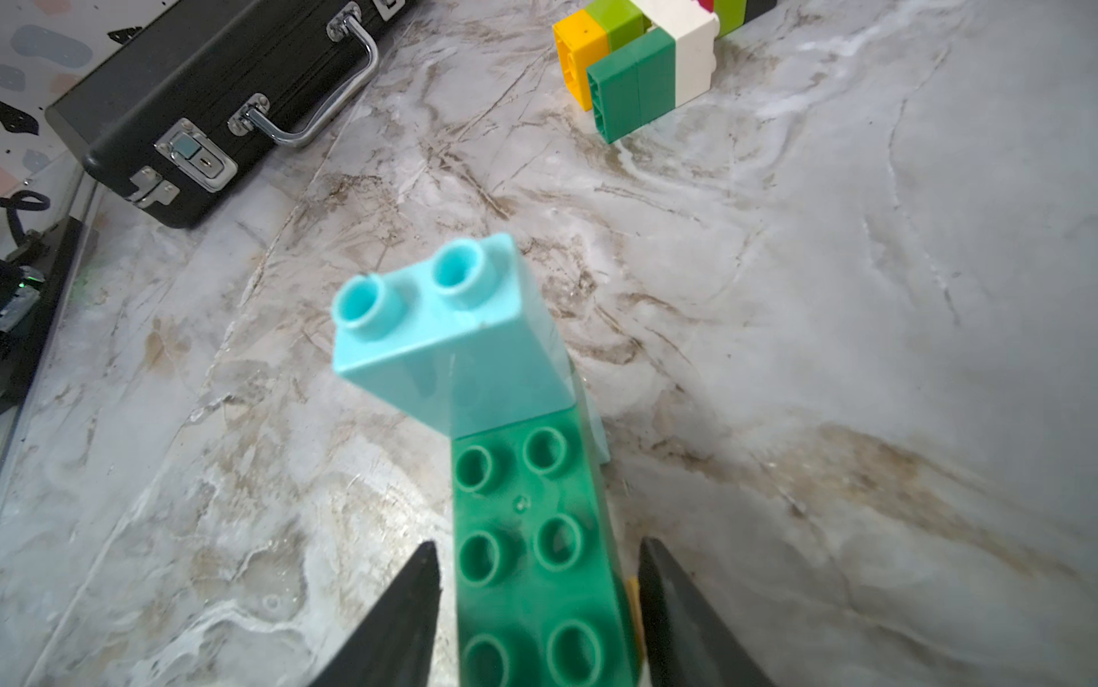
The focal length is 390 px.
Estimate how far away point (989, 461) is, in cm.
10.6
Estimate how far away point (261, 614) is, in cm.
14.8
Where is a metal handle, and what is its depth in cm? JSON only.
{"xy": [249, 118], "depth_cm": 28.1}
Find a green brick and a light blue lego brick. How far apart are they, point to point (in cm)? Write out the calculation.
Green brick: at (543, 604), depth ≈ 7.0 cm
Light blue lego brick: at (448, 339), depth ≈ 5.7 cm
Gap in the image plane ≈ 4.7 cm
Depth gap = 7.0 - 5.7 = 1.3 cm
Total distance = sqrt(gap in the image plane^2 + depth gap^2) = sqrt(4.7^2 + 1.3^2) = 4.9 cm
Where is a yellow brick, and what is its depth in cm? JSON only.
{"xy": [577, 32], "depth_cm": 20.0}
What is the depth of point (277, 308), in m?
0.23
